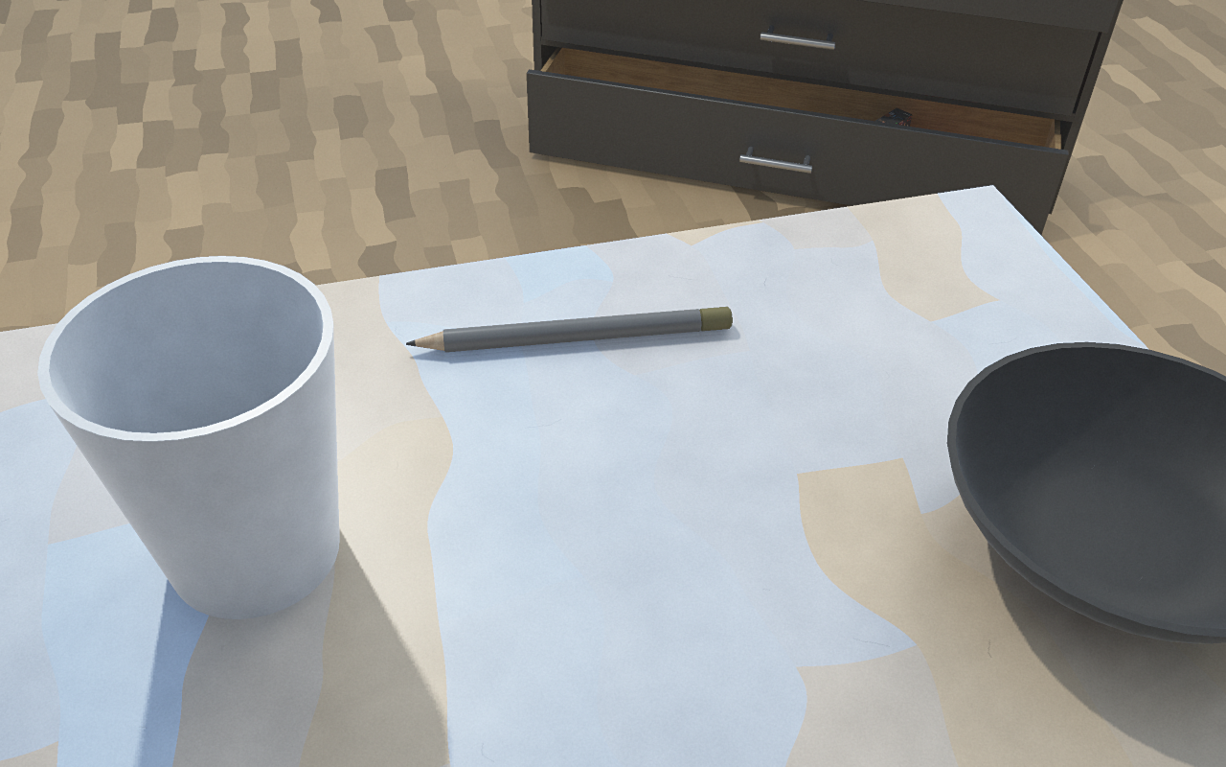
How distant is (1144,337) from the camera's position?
1465 millimetres

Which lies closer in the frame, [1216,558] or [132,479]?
[132,479]

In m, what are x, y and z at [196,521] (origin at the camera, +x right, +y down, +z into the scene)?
(-0.123, 0.041, 0.331)

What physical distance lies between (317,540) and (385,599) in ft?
0.106

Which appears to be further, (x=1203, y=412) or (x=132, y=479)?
(x=1203, y=412)

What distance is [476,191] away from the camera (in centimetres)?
169.4

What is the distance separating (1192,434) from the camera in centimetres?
42.8

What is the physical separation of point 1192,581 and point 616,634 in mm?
202

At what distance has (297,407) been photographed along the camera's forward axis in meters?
0.322

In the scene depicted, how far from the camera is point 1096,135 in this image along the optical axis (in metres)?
1.846

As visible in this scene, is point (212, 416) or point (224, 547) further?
point (212, 416)

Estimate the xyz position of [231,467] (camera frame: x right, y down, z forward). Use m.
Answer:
(-0.108, 0.024, 0.317)

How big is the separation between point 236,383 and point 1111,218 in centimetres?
157.0

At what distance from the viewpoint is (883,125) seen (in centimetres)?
156.2

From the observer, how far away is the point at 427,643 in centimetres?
37.1

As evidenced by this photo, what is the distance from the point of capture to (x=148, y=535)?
1.130 ft

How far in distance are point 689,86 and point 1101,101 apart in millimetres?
739
